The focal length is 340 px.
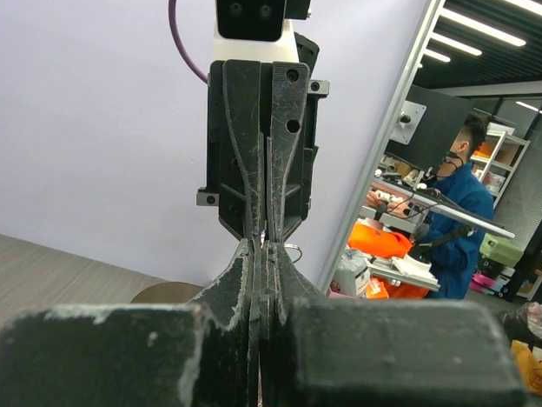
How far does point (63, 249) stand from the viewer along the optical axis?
0.870 m

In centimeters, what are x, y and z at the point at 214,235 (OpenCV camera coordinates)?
(-14.7, 8.3, 89.2)

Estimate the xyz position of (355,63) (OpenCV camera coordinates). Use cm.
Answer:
(19.4, -32.0, 78.3)

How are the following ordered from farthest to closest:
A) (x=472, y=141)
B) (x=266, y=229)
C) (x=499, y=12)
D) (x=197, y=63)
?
(x=499, y=12), (x=472, y=141), (x=197, y=63), (x=266, y=229)

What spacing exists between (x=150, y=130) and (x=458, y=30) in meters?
4.234

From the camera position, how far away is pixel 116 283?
2.588 feet

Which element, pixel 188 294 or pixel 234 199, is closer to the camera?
pixel 234 199

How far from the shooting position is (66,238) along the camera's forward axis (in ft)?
2.830

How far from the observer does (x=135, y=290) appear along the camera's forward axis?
2.594 feet

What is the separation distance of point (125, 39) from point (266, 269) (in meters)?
0.817

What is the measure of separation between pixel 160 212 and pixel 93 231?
17.9 centimetres

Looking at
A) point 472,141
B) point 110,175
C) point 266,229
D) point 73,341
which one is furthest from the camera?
point 472,141

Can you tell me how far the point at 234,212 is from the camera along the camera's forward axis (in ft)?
0.676

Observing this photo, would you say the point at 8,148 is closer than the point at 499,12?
Yes

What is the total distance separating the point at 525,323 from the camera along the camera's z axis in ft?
8.691

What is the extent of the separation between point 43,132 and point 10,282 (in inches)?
13.67

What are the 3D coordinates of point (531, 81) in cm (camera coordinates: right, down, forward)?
(328.3, -154.0, 428.2)

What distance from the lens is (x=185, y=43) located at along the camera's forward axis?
0.760 meters

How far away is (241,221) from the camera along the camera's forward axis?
7.88 inches

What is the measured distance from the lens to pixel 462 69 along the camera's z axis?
4.805 metres

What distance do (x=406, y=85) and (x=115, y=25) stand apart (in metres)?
0.670

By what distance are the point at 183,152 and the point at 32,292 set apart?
432mm
